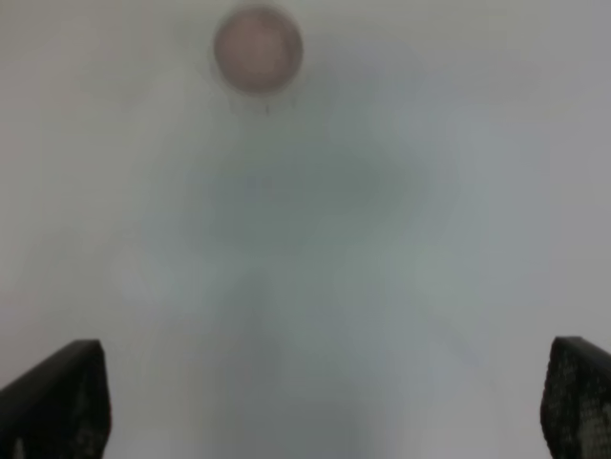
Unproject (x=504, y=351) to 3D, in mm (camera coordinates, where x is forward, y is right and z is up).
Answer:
(353, 123, -72)

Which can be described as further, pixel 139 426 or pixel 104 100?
pixel 104 100

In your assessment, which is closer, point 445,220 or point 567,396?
point 567,396

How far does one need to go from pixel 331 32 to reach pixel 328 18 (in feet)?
0.049

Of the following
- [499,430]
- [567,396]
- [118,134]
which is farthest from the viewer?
[118,134]

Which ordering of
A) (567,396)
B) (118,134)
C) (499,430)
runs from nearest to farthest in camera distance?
(567,396) → (499,430) → (118,134)

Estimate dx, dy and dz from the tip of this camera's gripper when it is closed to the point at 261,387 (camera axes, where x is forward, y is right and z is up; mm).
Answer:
(228, -30, -62)

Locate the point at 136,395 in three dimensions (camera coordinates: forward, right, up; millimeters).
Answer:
(348, -100, -97)

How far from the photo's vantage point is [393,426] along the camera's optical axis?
0.335 m

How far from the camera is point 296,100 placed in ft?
1.485

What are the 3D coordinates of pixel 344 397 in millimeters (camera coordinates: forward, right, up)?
(343, 24, -97)

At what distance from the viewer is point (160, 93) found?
461 millimetres

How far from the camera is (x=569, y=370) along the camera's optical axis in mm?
109

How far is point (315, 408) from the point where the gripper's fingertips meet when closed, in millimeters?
233

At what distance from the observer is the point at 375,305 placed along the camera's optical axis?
369 mm

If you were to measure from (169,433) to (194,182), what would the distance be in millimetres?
173

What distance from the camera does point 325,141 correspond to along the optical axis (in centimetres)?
43.3

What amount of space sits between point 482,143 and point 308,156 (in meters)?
0.129

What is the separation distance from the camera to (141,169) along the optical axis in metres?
0.425

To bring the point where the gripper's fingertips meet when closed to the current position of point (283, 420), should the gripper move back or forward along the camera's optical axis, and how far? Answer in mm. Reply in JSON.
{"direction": "forward", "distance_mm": 219}

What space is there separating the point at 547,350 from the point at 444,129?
0.574 ft

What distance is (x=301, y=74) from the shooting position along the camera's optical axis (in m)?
0.466

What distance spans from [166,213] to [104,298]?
72 mm

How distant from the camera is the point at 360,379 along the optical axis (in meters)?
0.347

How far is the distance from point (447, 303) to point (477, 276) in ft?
0.094

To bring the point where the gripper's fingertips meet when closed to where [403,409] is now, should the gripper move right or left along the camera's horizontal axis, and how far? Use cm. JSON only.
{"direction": "right", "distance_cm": 5.4}

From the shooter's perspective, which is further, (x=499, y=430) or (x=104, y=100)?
(x=104, y=100)
